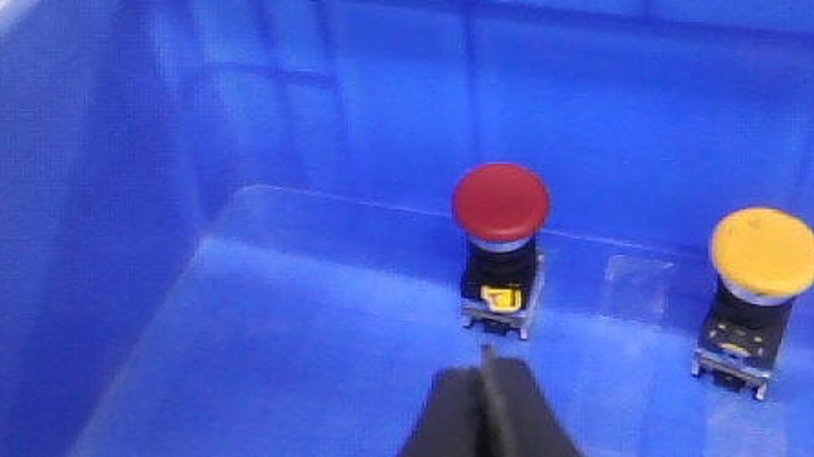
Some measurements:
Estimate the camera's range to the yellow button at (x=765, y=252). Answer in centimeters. 29.6 cm from the camera.
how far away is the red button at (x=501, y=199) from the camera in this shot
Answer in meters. 0.319 m or so.
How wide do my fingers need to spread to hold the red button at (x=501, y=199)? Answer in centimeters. About 3.5 cm, judging by the image.
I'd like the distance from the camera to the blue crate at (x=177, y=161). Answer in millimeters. 375 mm, roughly.
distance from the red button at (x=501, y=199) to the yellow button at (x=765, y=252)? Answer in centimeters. Looks like 9.1 cm.
